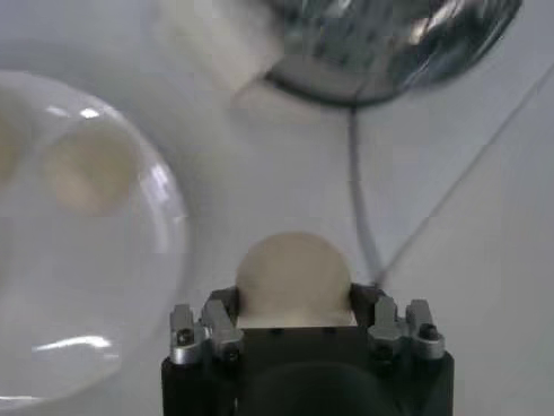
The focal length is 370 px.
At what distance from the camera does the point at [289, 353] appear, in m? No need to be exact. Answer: 0.15
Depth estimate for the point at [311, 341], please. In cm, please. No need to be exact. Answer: 15
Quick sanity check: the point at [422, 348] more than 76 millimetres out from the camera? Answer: yes
